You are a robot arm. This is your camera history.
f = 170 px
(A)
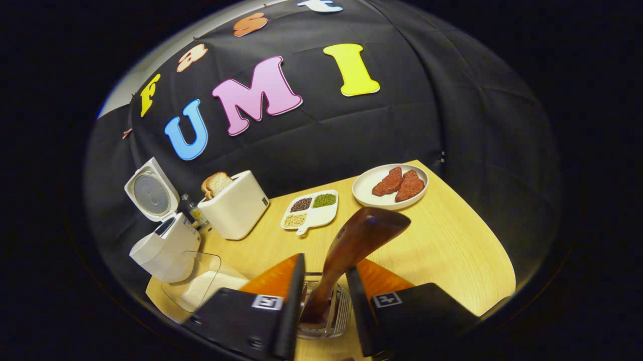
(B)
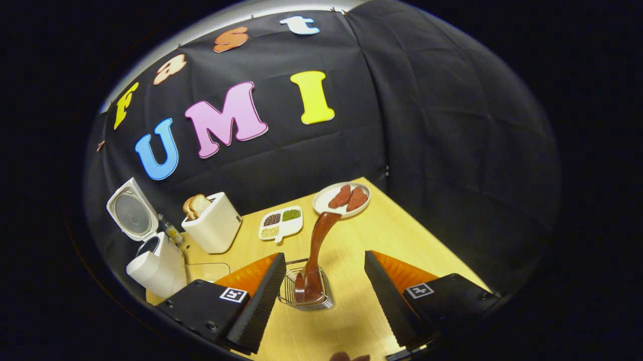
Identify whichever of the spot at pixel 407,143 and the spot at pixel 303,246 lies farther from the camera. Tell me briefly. Probably the spot at pixel 407,143.
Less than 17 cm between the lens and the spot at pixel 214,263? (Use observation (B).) No
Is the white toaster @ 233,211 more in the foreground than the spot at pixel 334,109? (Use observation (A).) Yes
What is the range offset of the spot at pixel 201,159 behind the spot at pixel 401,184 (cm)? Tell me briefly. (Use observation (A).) Around 27.8 cm deeper.
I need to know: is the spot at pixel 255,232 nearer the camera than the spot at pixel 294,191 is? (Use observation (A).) Yes
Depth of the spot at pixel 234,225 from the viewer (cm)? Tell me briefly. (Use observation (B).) 52.0 cm from the camera.
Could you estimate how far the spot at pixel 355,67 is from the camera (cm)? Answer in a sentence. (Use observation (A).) The depth is 44.1 cm.
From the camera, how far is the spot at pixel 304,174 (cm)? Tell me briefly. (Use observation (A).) Close to 66.0 cm.
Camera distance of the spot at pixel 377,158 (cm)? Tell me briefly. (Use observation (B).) Roughly 83.1 cm from the viewpoint.
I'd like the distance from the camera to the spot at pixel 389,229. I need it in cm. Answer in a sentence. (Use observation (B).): The spot at pixel 389,229 sits about 35.7 cm away.
